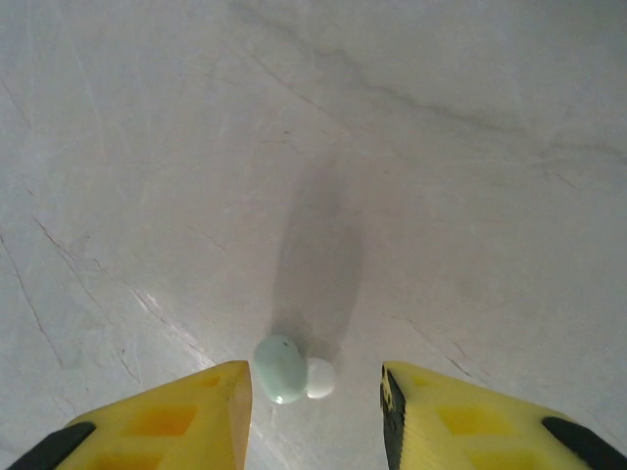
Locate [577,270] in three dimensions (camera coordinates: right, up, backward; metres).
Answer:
(0.083, -0.011, -0.117)

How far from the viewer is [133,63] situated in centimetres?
13.0

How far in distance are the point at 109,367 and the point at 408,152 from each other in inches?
5.11

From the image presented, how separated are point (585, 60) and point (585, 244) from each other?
0.179 feet

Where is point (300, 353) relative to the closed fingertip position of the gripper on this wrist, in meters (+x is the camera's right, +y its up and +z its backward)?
(-0.004, -0.005, -0.038)

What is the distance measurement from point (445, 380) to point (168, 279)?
9.7 cm

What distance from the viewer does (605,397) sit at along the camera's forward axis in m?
0.119

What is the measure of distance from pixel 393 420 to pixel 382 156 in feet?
0.251

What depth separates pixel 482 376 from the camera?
12.4cm

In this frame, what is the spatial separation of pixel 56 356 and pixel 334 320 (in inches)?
4.15

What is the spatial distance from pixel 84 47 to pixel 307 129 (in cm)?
8.3

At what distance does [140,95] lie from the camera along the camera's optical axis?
130 mm

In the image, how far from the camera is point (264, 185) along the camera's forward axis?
0.418 ft

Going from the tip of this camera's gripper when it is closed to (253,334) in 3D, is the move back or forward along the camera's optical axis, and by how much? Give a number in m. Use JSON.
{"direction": "forward", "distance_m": 0.039}

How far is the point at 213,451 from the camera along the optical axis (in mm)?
62

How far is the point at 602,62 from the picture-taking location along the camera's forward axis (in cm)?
11.2

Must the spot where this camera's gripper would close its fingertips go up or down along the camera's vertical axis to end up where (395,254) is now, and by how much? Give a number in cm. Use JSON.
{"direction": "up", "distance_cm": 2.9}

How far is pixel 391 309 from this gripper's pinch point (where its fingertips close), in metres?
0.043

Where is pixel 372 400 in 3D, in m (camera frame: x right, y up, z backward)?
(0.021, -0.055, -0.129)

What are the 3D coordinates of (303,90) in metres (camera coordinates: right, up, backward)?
(-0.002, 0.047, -0.123)

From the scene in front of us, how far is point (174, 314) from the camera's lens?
13.5 centimetres

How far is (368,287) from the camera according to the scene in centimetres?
12.6
